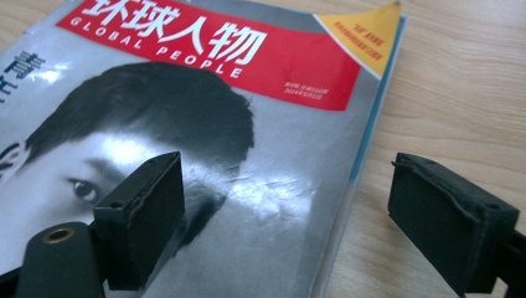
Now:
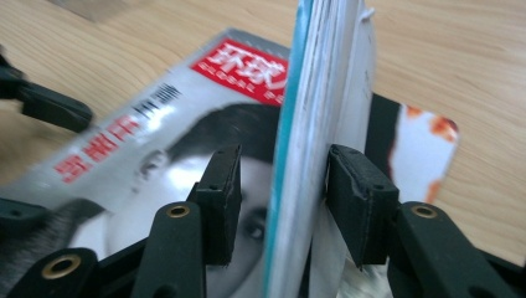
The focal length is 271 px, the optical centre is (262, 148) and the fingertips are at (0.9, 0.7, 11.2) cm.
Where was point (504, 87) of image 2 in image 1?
out of view
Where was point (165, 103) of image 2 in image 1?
[23, 78]
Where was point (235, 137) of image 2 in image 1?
[116, 109]
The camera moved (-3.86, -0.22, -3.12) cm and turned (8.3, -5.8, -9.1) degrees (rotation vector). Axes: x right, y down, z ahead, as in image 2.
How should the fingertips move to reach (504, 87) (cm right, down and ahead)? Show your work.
Match in image 1: out of view, so can't triangulate
Depth by eye ≈ 19.9 cm
Right of the camera ≈ 18.0 cm
Down from the camera ≈ -4.5 cm
Offset = (right, down, depth) - fingertips = (18.0, -4.5, 19.9) - (0.9, 0.7, 11.2) = (17.1, -5.2, 8.7) cm
Is that point where the fingertips would close? no
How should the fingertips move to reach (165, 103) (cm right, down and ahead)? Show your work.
Match in image 1: (23, 78)
Lens distortion: small
Without the rotation = (23, 78) rotated by (-8.3, 5.8, 9.1) degrees = (84, 91)
Disparity in x = 84 - 165 = -81 px
Pixels from centre = 84 - 262 = -178 px
Depth = (focal length × move right - pixels from centre × move ahead) / disparity = (271 × (-3.86) - (-178) × (-3.12)) / (-81) = (-1046.06 - 555.36) / (-81) = -1601.42 / (-81) = 19.8 cm
Right of the camera = (x - centre x) × depth / focal length = (165 - 262) × 19.8 / 271 = -7.1 cm
Down from the camera = (y - centre y) × depth / focal length = (103 - 148) × 19.8 / 271 = -3.3 cm
Offset = (right, down, depth) - fingertips = (-7.1, -3.3, 19.8) - (0.9, 0.7, 11.2) = (-8.0, -4.0, 8.6) cm
Is that point where the fingertips would close? no
